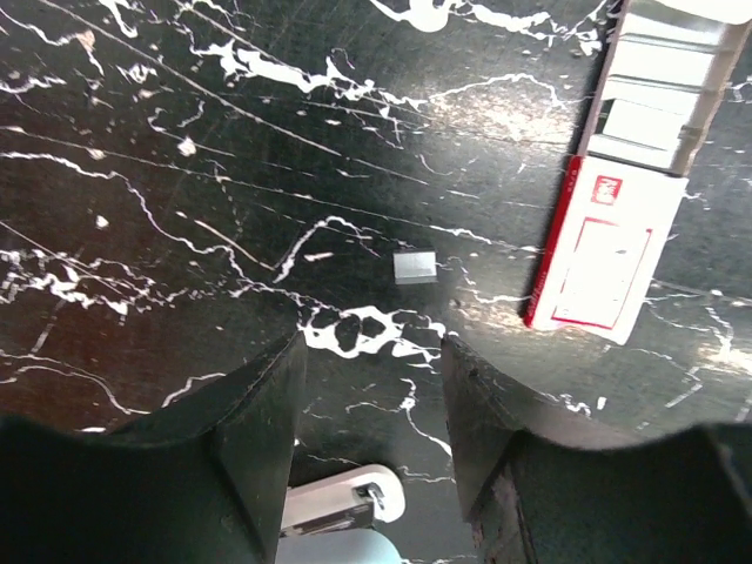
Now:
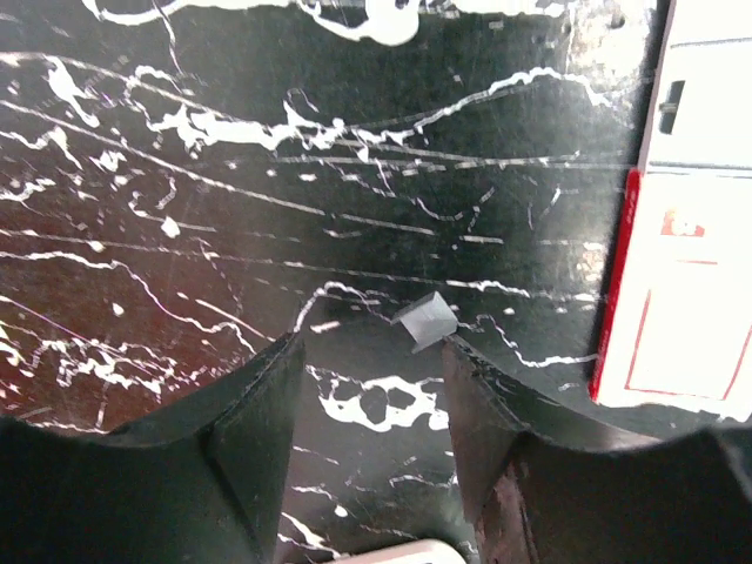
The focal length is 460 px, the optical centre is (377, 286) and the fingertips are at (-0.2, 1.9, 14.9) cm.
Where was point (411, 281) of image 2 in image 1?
[402, 223]
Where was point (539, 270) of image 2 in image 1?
[501, 224]
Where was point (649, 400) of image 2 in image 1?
[565, 327]
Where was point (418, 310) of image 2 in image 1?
[407, 257]
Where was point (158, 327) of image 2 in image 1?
[144, 244]
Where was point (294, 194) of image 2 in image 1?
[317, 134]
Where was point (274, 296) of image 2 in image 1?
[276, 224]
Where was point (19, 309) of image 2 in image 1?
out of view
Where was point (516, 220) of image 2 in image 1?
[490, 182]
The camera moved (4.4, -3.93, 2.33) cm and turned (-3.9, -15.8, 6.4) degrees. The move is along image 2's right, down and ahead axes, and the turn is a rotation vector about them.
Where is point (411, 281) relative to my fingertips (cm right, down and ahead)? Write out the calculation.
In image 1: (402, 223)
Lens distortion: small
Corrected for the turn = (402, 223) rotated by (3.9, 15.8, -6.4) degrees = (526, 176)
Parallax in x = 526 - 411 = 115 px
Pixels from centre = 526 - 377 = 149 px
Depth = (focal length * move right - pixels from centre * move ahead) / parallax = (460 * 4.4 - 149 * 2.33) / 115 = (2024 - 347.17) / 115 = 1676.83 / 115 = 14.6 cm
Right of the camera = (x - centre x) * depth / focal length = (411 - 377) * 14.6 / 460 = 1.1 cm
Down from the camera = (y - centre y) * depth / focal length = (281 - 286) * 14.6 / 460 = -0.2 cm
Offset = (right, down, depth) - fingertips = (1.1, -0.2, 14.6) - (-0.2, 1.9, 14.9) = (1.3, -2.1, -0.3) cm
Between the fingers? maybe
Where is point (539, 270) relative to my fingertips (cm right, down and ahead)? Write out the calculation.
In image 1: (501, 224)
Lens distortion: small
Corrected for the turn = (501, 224) rotated by (3.9, 15.8, -6.4) degrees = (644, 159)
Parallax in y = 159 - 270 = -111 px
Pixels from centre = 159 - 286 = -127 px
Depth = (focal length * move down - pixels from centre * move ahead) / parallax = (460 * (-3.93) - (-127) * 2.33) / (-111) = (-1807.8 - (-295.91)) / (-111) = -1511.89 / (-111) = 13.6 cm
Right of the camera = (x - centre x) * depth / focal length = (539 - 377) * 13.6 / 460 = 4.8 cm
Down from the camera = (y - centre y) * depth / focal length = (270 - 286) * 13.6 / 460 = -0.5 cm
Offset = (right, down, depth) - fingertips = (4.8, -0.5, 13.6) - (-0.2, 1.9, 14.9) = (5.0, -2.4, -1.3) cm
Between the fingers? no
